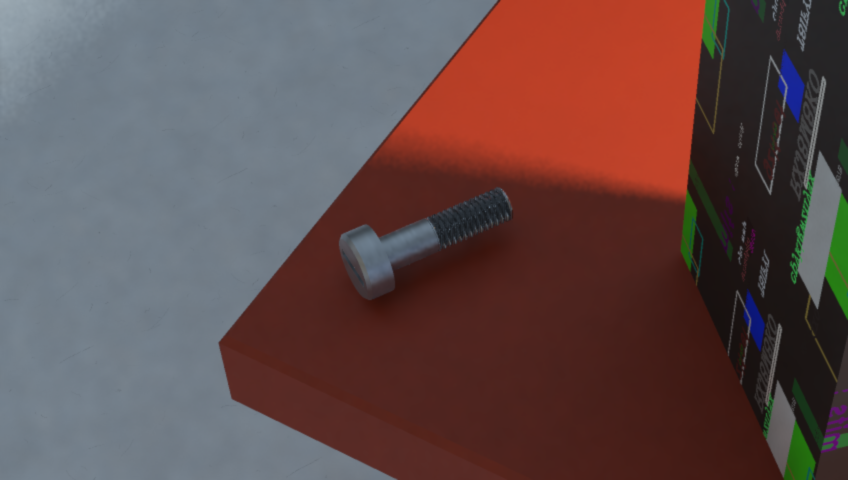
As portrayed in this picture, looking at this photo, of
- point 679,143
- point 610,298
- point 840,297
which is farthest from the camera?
point 679,143

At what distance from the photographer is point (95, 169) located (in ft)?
4.491

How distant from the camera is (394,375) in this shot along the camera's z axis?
0.445 m

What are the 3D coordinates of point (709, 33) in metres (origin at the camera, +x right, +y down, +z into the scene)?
(0.066, -0.048, 0.399)

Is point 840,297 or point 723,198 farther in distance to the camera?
point 723,198

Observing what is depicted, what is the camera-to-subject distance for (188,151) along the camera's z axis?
54.19 inches

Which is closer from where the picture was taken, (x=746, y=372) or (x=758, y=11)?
(x=758, y=11)

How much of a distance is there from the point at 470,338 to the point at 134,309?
0.855 meters

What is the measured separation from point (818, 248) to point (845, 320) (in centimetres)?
1.6

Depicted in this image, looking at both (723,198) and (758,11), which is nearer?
(758,11)

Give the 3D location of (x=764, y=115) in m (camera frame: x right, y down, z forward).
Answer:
(0.074, -0.027, 0.374)

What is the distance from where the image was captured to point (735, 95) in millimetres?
390

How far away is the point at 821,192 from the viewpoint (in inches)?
13.76

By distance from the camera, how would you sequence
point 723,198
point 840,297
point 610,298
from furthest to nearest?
point 610,298 > point 723,198 > point 840,297

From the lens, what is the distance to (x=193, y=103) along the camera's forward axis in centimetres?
141.1

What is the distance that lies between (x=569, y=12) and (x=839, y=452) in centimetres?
19.0

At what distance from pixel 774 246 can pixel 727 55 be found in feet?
0.145

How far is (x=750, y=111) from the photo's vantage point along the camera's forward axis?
0.382 m

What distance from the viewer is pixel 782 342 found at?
396mm

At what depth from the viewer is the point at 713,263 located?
43.7cm

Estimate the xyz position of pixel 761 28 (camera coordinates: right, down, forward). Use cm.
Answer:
(7.1, -4.4, 36.3)

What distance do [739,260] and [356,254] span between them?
0.325 ft

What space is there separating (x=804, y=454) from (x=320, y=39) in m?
1.091
